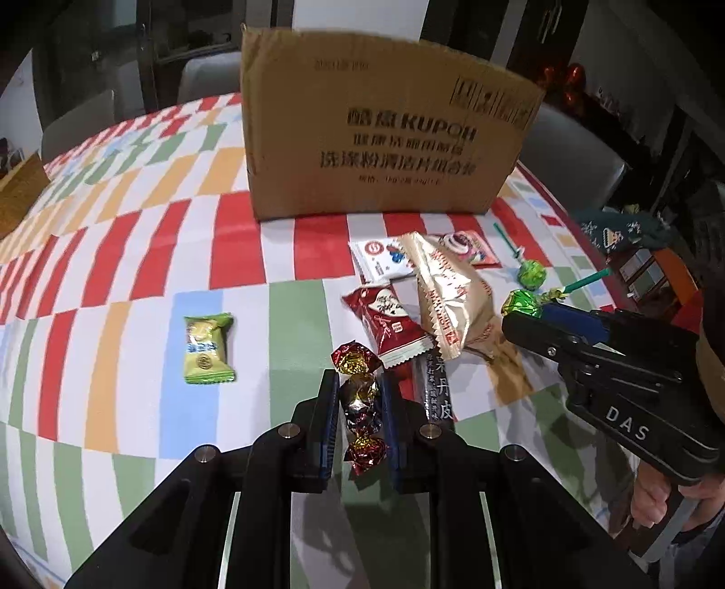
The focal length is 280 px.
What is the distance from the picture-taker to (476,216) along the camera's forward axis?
0.853 ft

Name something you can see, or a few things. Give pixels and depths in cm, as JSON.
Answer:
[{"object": "foil-wrapped candy", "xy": [360, 399], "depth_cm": 11.0}, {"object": "beige packet", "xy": [449, 295], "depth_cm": 13.0}, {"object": "striped table", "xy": [136, 281], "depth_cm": 16.5}]

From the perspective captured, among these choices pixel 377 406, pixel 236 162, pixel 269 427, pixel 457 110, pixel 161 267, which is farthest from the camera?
pixel 236 162

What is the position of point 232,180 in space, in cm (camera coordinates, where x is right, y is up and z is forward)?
(-12.9, 13.0, 24.1)

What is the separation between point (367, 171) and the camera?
0.629 feet

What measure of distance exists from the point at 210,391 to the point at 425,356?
124 millimetres

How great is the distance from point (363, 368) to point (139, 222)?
0.252 m

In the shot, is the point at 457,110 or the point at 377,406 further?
the point at 457,110

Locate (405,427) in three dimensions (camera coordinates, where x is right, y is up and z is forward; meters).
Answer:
(0.015, -0.038, 0.084)

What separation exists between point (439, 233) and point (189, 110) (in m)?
0.551

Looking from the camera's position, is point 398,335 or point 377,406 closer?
point 377,406

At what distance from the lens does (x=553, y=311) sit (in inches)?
5.59

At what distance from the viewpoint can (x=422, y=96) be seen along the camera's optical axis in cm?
14.2

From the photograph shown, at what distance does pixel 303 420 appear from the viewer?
9.0 centimetres

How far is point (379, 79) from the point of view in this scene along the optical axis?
0.418 ft

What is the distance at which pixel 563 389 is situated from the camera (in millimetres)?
167

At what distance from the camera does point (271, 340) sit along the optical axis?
0.523 ft

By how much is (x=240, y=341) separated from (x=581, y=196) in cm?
79.4
